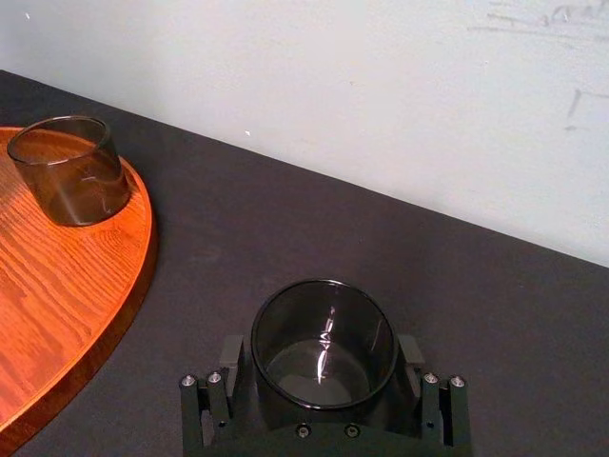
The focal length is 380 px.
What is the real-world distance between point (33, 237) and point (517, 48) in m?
0.37

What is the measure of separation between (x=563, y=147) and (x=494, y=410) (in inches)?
7.53

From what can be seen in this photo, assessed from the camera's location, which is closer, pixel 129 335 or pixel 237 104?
pixel 129 335

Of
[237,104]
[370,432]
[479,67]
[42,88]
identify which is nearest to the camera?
[370,432]

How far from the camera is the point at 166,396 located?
0.21m

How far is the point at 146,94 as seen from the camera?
0.42m

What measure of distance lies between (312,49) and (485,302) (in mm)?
238

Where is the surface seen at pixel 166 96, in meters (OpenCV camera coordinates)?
(-0.154, -0.152, 0.411)

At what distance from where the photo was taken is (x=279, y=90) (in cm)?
34.4

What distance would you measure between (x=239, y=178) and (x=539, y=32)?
256 mm

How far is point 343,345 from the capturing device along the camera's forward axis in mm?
205

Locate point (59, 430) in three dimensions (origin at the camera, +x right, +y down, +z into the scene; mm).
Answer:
(-127, 101, 191)

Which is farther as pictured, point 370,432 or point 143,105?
point 143,105

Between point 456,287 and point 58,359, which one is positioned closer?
point 58,359

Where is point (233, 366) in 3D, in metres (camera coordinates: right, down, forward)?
(-0.031, 0.056, 0.160)

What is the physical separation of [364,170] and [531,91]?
0.478 ft

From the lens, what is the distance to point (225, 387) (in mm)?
151

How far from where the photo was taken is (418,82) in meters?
0.29

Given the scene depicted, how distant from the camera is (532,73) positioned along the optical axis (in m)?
0.25

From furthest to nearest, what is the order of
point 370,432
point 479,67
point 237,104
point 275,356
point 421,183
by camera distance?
point 237,104 → point 421,183 → point 479,67 → point 275,356 → point 370,432

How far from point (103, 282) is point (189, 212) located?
9.1cm

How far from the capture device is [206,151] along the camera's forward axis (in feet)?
1.28

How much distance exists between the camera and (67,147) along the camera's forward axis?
0.975ft
